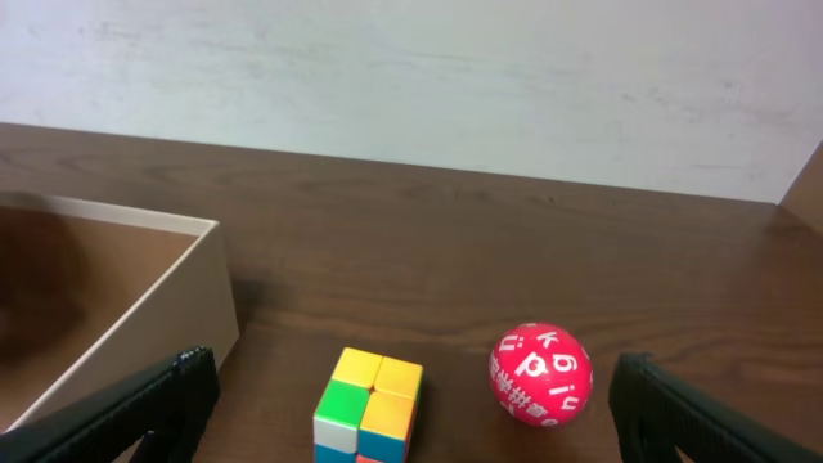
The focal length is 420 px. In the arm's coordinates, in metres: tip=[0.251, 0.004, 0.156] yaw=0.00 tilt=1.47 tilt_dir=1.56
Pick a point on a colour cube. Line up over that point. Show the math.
Colour cube: at (364, 416)
Going straight down, the gripper lands: below the image
Gap right in the image ≈ -0.017 m
Gap up in the image ≈ 0.071 m
Image right, in the arm's axes = (cos(yaw), sin(yaw)) = (cos(0.00), sin(0.00)) = (1.000, 0.000)
Image up, in the arm's axes = (-sin(yaw), cos(yaw)) = (0.000, 1.000)
Move = gap right * image right + gap up * image up = -0.017 * (1.000, 0.000) + 0.071 * (0.000, 1.000) = (-0.017, 0.071) m
New position = tip + move = (0.251, 0.004) + (-0.017, 0.071) = (0.234, 0.075) m
Length of the move = sqrt((-0.017)^2 + 0.071^2) = 0.073 m
Already lined up (within 0.02 m)? 0.073 >= 0.02, so no
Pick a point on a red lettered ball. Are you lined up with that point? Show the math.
Red lettered ball: at (542, 374)
Going straight down, the gripper lands: below the image
Gap right in the image ≈ 0.083 m
Gap up in the image ≈ 0.101 m
Image right, in the arm's axes = (cos(yaw), sin(yaw)) = (cos(0.00), sin(0.00)) = (1.000, 0.000)
Image up, in the arm's axes = (-sin(yaw), cos(yaw)) = (0.000, 1.000)
Move = gap right * image right + gap up * image up = 0.083 * (1.000, 0.000) + 0.101 * (0.000, 1.000) = (0.083, 0.101) m
New position = tip + move = (0.251, 0.004) + (0.083, 0.101) = (0.334, 0.105) m
Length of the move = sqrt(0.083^2 + 0.101^2) = 0.131 m
Lined up (within 0.02 m)? 0.131 >= 0.02, so no
